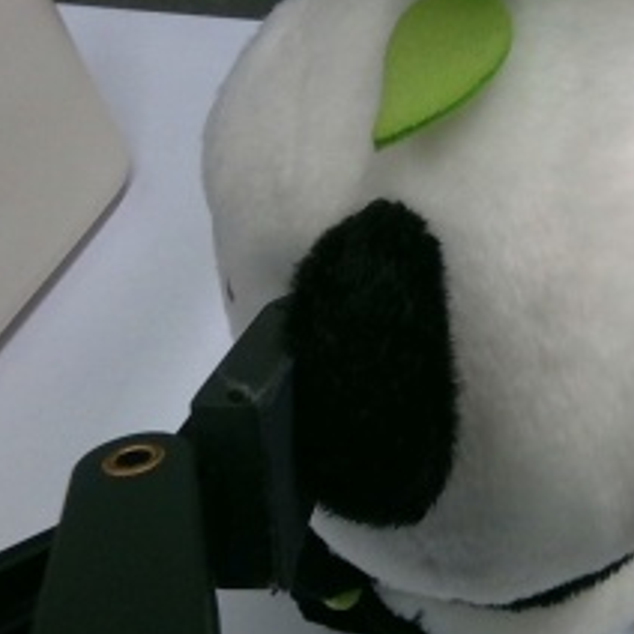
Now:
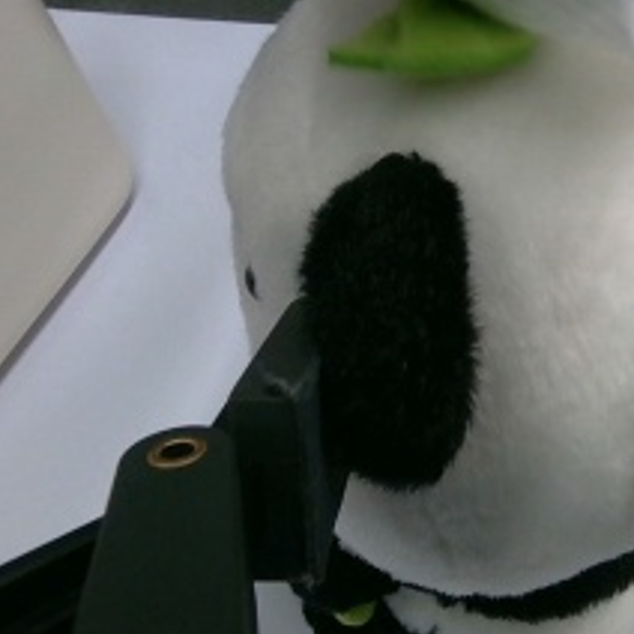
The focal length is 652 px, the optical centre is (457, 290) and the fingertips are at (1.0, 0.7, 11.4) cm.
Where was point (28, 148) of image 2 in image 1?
[27, 128]
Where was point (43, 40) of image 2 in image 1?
[45, 24]
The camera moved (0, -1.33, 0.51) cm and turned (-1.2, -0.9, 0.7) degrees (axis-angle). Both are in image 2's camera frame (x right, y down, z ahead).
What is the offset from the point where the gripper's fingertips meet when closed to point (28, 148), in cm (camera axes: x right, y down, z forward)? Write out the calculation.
Same point in image 1: (27, 128)
Lens distortion: small
Without the rotation = (27, 128) rotated by (1.2, 0.9, -0.7) degrees = (37, 120)
Shift in y = 120 − 148 = -28 px
Pixels from centre = 120 − 290 = -170 px
Depth = (focal length × move down − pixels from centre × move ahead) / shift = (652 × (-1.33) − (-170) × 0.51) / (-28) = (-867.16 − (-86.7)) / (-28) = -780.46 / (-28) = 27.9 cm
Right of the camera ≈ -18.6 cm
Down from the camera ≈ -6.2 cm
Offset = (right, down, depth) − fingertips = (-18.6, -6.2, 27.9) − (1.0, 0.7, 11.4) = (-19.6, -6.9, 16.5) cm
Is that point where the fingertips would close? no
